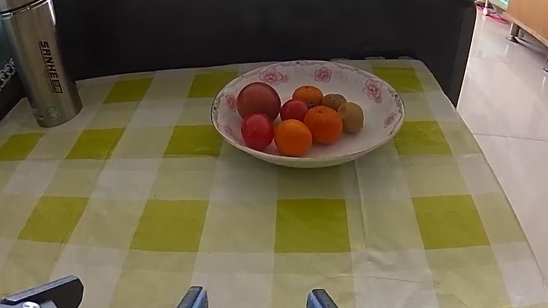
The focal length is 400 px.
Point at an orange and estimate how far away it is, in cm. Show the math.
Position in the image: (293, 137)
Edge pixels: (273, 138), (312, 138)
Size in pixels = 312 − 273 = 39 px
Real size ≈ 3.4 cm
Distance = focal length × real size ÷ size in pixels = 400 × 3.4 ÷ 39 = 34.9 cm
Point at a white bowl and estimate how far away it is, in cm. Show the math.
Position in the image: (380, 102)
Edge pixels: (211, 114), (403, 114)
Size in pixels = 403 − 211 = 192 px
Real size ≈ 18.2 cm
Distance = focal length × real size ÷ size in pixels = 400 × 18.2 ÷ 192 = 37.9 cm
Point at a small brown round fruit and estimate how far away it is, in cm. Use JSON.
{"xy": [332, 100], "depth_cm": 38.3}
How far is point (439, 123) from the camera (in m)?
0.389
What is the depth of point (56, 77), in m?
0.418
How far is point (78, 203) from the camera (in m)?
0.346
